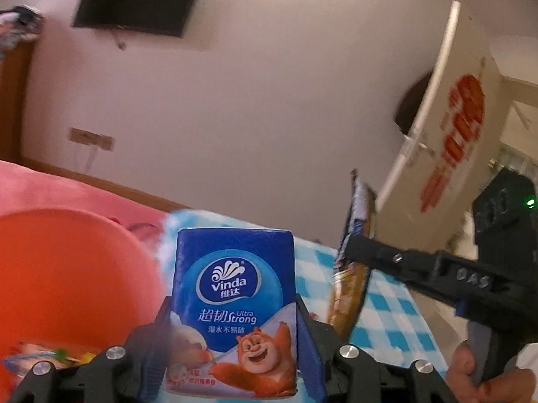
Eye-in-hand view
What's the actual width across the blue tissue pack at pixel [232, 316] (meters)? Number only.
0.049
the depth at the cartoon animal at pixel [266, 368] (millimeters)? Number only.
89
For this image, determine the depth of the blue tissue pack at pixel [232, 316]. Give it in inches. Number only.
3.8
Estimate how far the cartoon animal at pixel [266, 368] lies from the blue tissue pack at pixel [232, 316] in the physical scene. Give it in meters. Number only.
0.024
